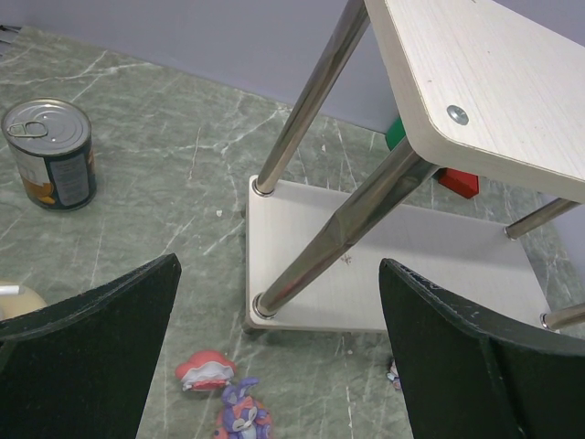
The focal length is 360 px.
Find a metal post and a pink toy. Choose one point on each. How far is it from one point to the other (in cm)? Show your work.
Metal post: pixel (352, 25), depth: about 27.4 cm
Pink toy: pixel (207, 370), depth: about 34.1 cm
Gap across the image: about 32.0 cm
Depth gap = 34.1 - 27.4 = 6.7 cm
Total distance = sqrt(gap across the image^2 + depth gap^2) = sqrt(32.0^2 + 6.7^2) = 32.7 cm
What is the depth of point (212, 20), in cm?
55.1
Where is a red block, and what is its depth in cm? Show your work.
Location: (463, 183)
Edge pixels: (440, 176), (478, 189)
Size in the image = sqrt((478 - 440)^2 + (189 - 176)^2) = 40 px
Physical size: about 8.6 cm
Depth = focal length * physical size / size in the image = 360 * 8.6 / 40 = 77.4 cm
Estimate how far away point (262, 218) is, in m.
0.45
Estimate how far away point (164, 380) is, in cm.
37.4
